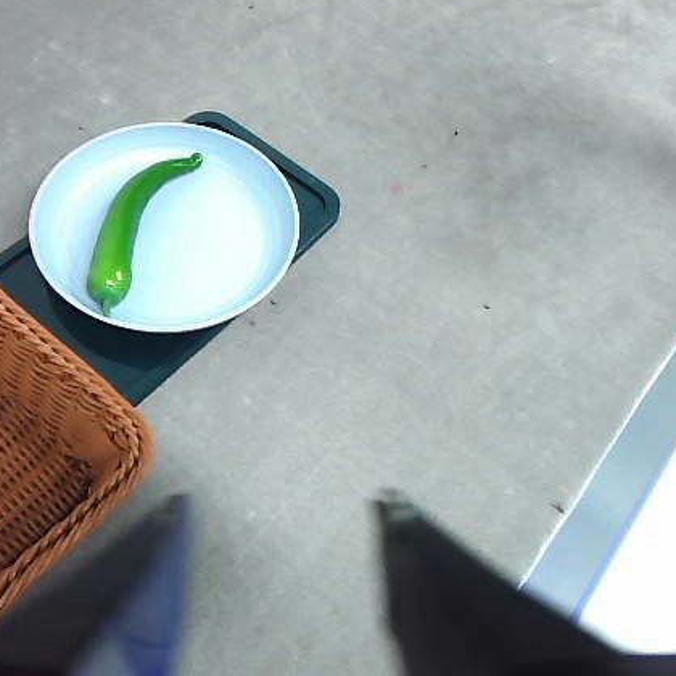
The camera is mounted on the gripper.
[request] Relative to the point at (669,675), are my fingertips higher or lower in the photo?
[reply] Higher.
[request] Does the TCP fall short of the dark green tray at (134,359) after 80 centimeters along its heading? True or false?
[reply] False.
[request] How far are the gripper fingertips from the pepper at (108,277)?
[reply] 42.1 centimeters.
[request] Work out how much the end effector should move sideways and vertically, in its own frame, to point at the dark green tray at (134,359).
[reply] Left 10.7 centimeters, then down 10.6 centimeters.
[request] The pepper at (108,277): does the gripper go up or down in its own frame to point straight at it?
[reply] Down.
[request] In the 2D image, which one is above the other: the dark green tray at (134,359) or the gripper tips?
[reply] The dark green tray at (134,359).
